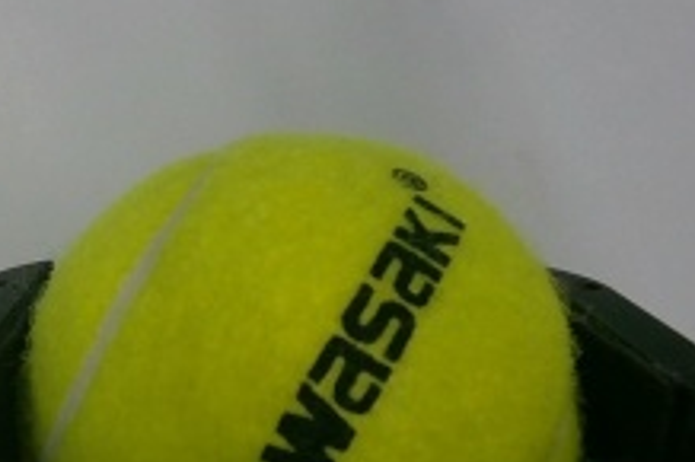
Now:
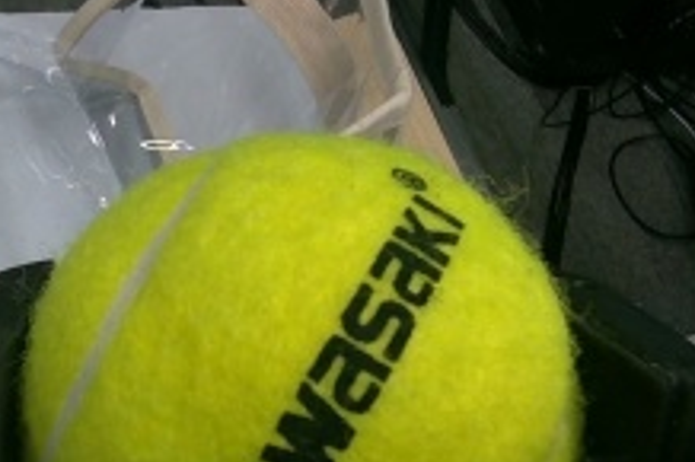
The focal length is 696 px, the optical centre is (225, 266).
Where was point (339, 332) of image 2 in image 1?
moved
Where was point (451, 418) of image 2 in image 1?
moved
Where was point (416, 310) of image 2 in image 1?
moved
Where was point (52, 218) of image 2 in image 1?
out of view
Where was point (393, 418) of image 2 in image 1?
moved
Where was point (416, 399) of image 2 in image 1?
moved
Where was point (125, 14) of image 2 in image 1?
out of view
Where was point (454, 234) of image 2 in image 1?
on the gripper
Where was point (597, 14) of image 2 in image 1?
out of view
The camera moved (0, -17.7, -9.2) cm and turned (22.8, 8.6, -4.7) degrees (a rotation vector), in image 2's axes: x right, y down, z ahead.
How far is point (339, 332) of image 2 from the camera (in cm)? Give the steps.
Match in image 1: it moved, so can't triangulate
Estimated depth ≈ 6.5 cm
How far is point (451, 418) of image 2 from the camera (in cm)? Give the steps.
Match in image 1: it moved, so can't triangulate
Estimated depth ≈ 6.4 cm
